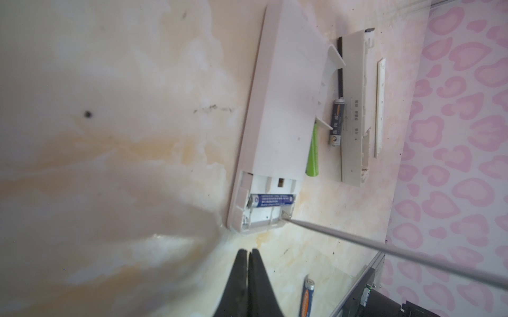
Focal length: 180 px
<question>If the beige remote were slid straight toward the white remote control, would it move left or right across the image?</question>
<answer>left</answer>
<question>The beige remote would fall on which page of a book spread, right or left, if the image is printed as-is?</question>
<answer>right</answer>
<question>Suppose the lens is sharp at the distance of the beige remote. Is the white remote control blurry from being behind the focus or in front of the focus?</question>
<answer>in front of the focus</answer>
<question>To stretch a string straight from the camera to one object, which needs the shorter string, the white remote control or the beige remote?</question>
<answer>the white remote control</answer>
